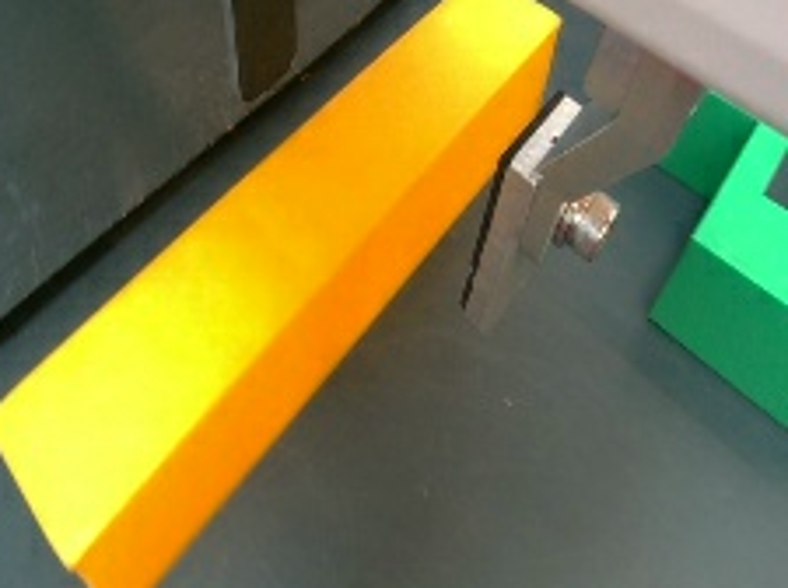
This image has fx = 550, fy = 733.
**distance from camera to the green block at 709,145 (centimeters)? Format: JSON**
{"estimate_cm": 19.4}

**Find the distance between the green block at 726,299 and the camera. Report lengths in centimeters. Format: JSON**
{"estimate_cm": 15.6}

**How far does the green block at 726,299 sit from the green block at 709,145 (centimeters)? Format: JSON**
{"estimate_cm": 6.0}

